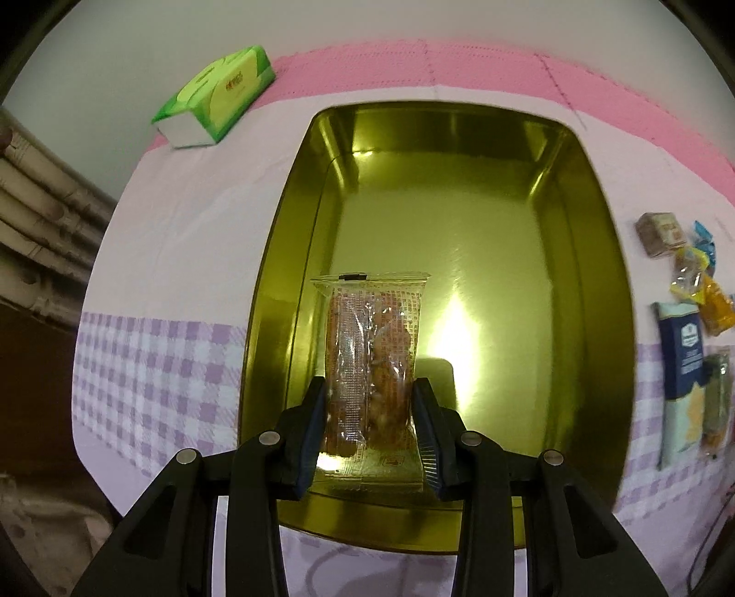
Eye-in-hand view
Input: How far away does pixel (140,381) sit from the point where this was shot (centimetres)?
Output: 17.6 cm
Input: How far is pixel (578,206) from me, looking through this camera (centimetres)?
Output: 15.1 cm
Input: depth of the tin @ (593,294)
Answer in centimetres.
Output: 14.1 cm
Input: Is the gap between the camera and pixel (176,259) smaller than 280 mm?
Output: yes
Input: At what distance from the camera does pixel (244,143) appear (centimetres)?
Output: 22.7 cm
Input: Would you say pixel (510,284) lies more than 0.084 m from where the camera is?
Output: yes
